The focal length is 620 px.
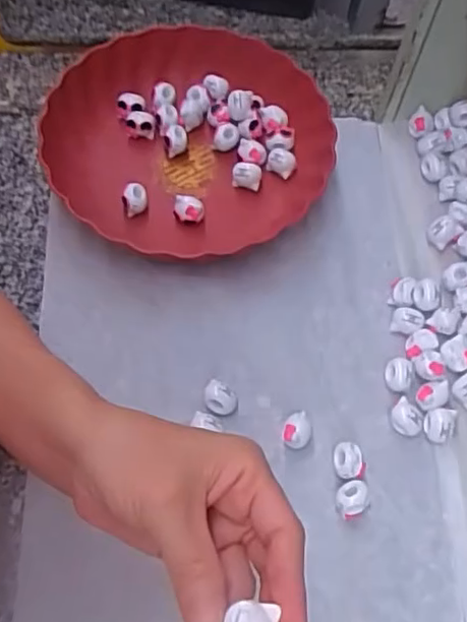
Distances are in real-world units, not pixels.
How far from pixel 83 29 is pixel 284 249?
0.320 meters

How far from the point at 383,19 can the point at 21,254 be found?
43.5 centimetres

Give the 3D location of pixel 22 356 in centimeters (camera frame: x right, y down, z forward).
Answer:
(-11.6, 2.5, 33.7)

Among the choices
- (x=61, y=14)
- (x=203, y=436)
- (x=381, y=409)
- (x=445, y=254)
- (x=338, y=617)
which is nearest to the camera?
(x=203, y=436)

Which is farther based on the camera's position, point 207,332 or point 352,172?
point 352,172

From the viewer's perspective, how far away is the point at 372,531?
43.3 centimetres

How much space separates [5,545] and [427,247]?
40.4 centimetres

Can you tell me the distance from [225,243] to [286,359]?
11.6cm

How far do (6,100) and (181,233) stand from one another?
0.224 metres

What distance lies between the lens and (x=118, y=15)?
64.3 cm

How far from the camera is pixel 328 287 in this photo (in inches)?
20.42

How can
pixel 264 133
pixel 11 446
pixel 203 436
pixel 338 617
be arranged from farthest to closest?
pixel 264 133, pixel 338 617, pixel 11 446, pixel 203 436

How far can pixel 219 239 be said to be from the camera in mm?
530

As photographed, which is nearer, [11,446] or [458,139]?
[11,446]

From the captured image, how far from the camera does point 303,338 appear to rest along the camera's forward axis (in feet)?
1.620

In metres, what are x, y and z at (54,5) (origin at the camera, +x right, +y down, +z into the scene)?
(-0.185, -0.315, 0.639)

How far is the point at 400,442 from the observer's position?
0.459m

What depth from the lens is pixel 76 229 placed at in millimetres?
538

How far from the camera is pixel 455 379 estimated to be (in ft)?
1.520

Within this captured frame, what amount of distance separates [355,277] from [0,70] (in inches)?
15.65

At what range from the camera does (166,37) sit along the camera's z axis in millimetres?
575

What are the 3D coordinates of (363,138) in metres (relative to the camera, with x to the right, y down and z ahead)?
(0.123, -0.163, 0.588)

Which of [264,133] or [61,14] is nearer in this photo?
[264,133]
